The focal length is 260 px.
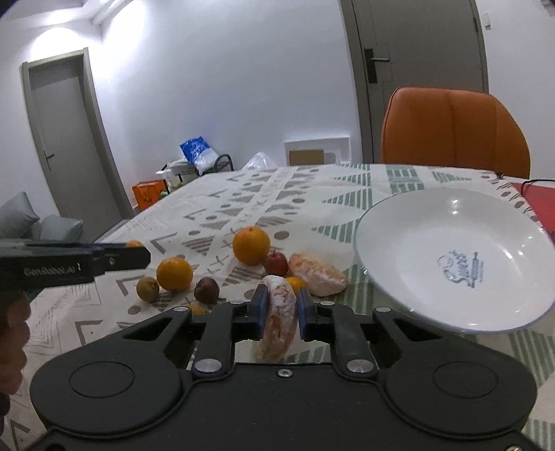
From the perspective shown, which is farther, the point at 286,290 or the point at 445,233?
the point at 445,233

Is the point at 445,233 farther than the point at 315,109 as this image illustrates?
No

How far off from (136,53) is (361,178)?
2516mm

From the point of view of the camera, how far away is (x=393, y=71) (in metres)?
1.256

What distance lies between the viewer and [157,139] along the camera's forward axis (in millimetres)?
2122

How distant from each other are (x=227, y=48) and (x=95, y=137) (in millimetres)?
1692

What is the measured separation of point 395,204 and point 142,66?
2.535 m

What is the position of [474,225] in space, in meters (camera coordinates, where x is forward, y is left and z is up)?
(0.231, -0.210, 0.004)

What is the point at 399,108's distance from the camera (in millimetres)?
591

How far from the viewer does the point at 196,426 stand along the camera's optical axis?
36mm

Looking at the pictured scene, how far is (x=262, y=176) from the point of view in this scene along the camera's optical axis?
20.71 inches

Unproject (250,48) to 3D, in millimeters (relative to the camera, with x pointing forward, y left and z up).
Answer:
(1463, 243, 1253)

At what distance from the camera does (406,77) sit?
124.9cm

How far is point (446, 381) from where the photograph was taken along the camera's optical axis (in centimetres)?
4.4

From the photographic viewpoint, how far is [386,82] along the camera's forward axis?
131.2cm

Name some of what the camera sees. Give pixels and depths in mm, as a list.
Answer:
- peeled pomelo segment (279, 317): 118 mm
- small red apple (276, 263): 247 mm
- brownish-green fruit (147, 289): 239 mm
- dark purple fruit (206, 291): 224 mm
- white deep plate (454, 256): 216 mm

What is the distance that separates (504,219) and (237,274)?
300 mm

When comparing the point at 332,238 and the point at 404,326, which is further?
the point at 332,238
